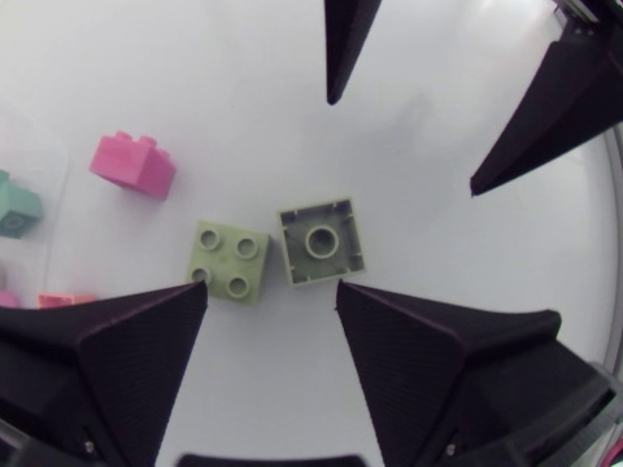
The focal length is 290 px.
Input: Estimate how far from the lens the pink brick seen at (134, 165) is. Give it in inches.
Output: 4.3 in
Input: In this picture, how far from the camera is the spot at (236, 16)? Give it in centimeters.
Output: 15.4 cm
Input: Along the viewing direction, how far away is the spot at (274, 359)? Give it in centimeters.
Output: 13.1 cm
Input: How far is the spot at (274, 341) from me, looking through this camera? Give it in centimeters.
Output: 13.2 cm
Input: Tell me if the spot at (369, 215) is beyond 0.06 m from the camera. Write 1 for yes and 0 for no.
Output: 1
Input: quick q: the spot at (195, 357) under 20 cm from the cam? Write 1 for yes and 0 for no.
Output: 1
